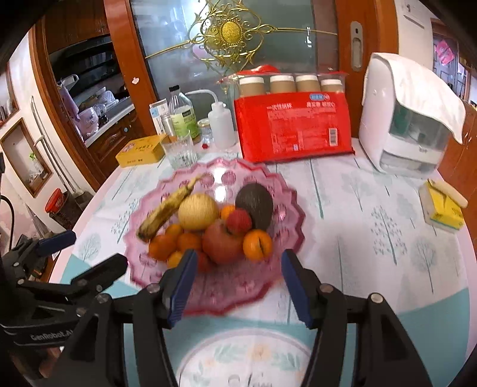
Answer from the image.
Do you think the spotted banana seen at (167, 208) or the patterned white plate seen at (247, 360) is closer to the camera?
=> The patterned white plate
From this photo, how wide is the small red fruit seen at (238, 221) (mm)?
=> ~35 mm
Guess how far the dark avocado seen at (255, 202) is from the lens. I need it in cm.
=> ~25.3 cm
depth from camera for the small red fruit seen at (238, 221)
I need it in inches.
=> ~9.3 in
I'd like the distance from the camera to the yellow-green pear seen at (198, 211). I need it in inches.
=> ~10.6 in
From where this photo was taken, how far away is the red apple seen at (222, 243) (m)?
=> ~0.240 m
